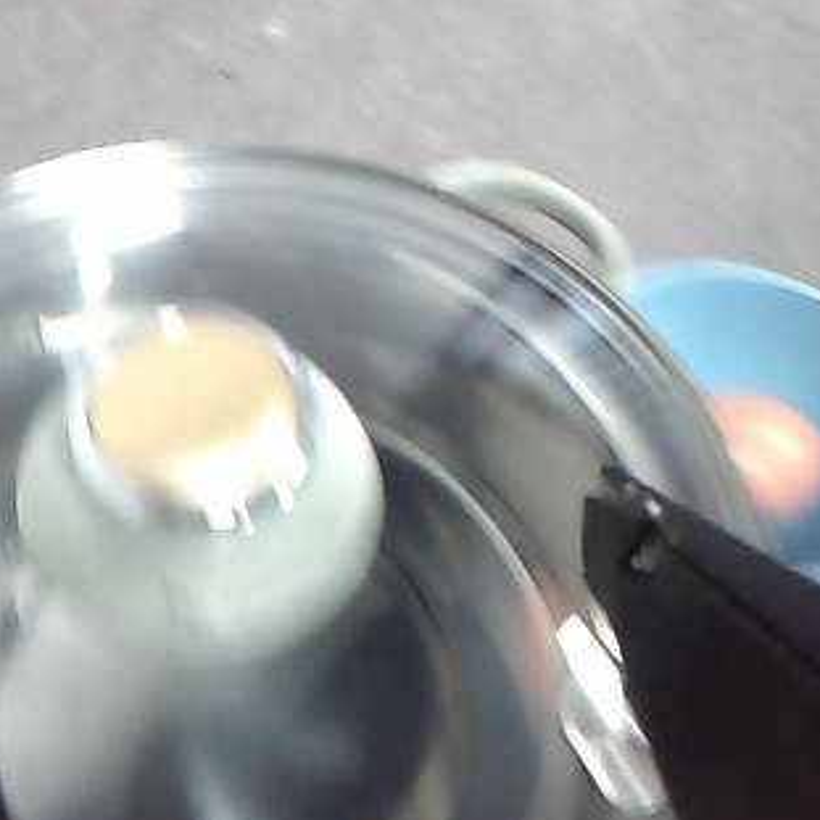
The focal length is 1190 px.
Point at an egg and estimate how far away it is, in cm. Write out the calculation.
Position in the image: (787, 465)
Edge pixels: (752, 394), (810, 510)
Size in pixels = √((810 − 752)² + (510 − 394)²) = 130 px
Physical size ≈ 4.1 cm
Depth = focal length × physical size ÷ size in pixels = 1190 × 4.1 ÷ 130 = 37.5 cm
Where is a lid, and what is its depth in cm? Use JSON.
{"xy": [270, 420], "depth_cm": 21.4}
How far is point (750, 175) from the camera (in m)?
0.510
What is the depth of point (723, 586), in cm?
10.1
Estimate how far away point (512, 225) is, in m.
0.320
